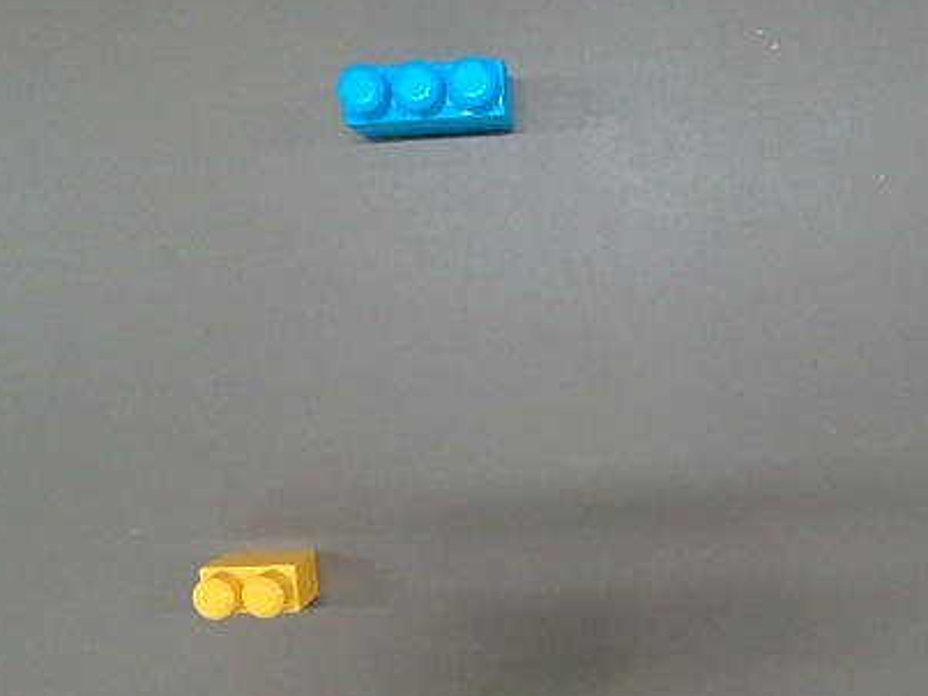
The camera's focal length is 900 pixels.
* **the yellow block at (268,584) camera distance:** 0.55 m
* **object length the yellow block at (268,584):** 0.07 m
